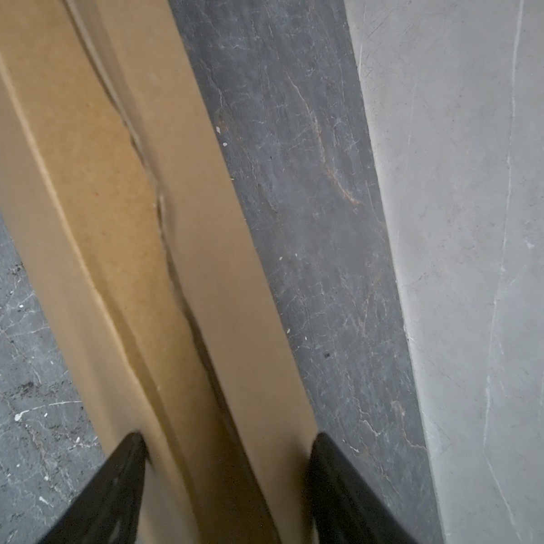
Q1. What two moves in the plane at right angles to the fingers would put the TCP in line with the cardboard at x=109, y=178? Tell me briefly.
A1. 28 mm to the left and 73 mm up, roughly.

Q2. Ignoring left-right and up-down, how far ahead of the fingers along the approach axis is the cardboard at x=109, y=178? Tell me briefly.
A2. 15 mm from the fingertips.

